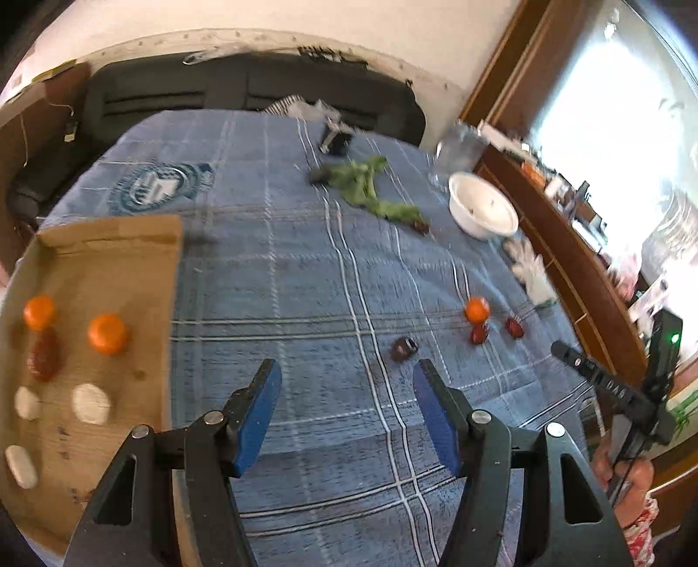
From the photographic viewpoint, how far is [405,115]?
107.9cm

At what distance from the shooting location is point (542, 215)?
2.171ft

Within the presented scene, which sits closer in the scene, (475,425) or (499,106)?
(475,425)

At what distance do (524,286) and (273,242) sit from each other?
39.8 cm

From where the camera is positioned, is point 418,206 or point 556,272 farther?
point 556,272

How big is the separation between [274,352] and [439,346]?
16.4 centimetres

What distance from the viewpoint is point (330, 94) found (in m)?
0.976

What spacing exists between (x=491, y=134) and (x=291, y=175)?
37.56 inches

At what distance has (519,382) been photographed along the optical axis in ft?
0.878

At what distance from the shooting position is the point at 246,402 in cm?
7.9

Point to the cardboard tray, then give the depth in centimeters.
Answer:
(130, 244), 20.2 centimeters

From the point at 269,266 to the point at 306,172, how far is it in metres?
0.203

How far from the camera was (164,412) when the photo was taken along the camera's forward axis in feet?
0.397

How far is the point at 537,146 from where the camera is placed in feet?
2.825

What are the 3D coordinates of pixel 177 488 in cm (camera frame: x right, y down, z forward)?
(-11.3, 13.0, 11.5)

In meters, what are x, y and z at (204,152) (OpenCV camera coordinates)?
(-0.228, -0.225, 0.341)

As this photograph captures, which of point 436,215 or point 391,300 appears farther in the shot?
point 436,215

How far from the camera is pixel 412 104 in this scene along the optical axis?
3.496ft
